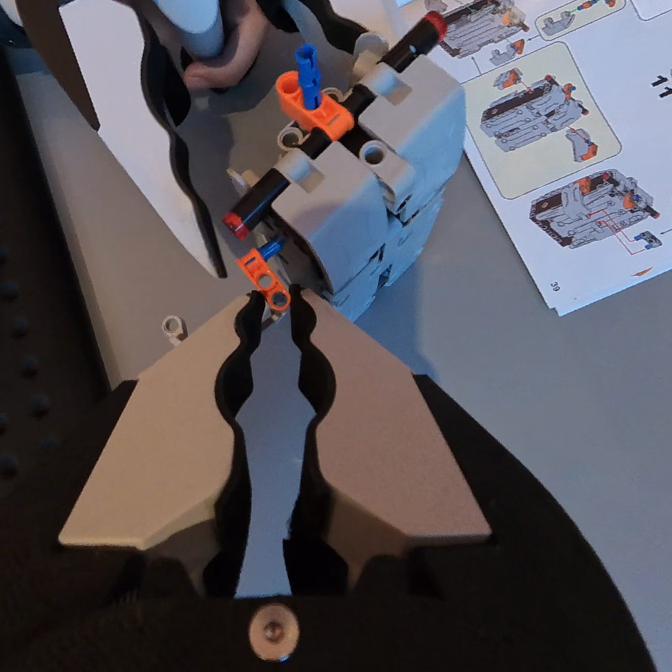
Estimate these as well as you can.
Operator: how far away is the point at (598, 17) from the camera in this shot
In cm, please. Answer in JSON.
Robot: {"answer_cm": 23.2}
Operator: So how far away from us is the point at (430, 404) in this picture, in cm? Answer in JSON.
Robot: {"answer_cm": 9.2}
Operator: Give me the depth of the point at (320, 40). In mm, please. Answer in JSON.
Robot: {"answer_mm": 196}
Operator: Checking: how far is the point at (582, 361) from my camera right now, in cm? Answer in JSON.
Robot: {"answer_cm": 21.3}
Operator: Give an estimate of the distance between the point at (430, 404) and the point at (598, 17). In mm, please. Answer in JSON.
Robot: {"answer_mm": 247}
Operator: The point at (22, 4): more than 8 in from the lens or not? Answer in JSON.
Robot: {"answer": false}
